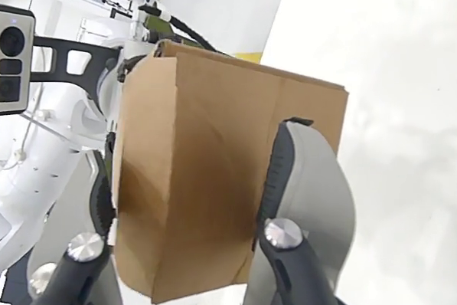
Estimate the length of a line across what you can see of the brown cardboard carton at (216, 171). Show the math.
Physical size ~ 8.6 cm
Edges: (184, 295), (245, 61)
Size in pixels = sqrt((245 - 184)**2 + (295 - 61)**2) = 242 px
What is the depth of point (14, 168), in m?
0.42
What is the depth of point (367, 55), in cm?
40.0
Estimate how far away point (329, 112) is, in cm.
14.7
